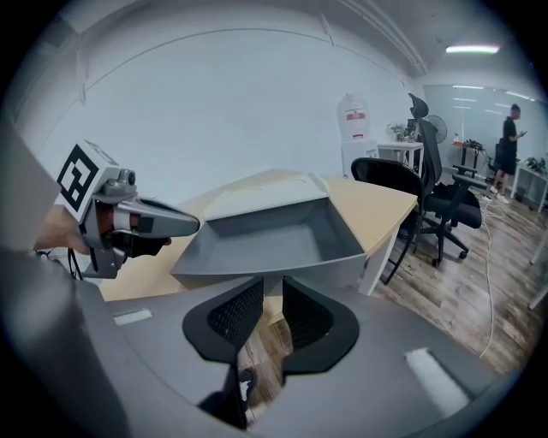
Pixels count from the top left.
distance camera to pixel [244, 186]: 70.9 centimeters
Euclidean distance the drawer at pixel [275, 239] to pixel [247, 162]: 89.2 centimeters
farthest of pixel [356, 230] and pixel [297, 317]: pixel [356, 230]
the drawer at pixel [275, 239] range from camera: 22.9 centimeters
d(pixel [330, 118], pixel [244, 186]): 116.9 centimeters
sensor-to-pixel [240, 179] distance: 98.4 centimeters
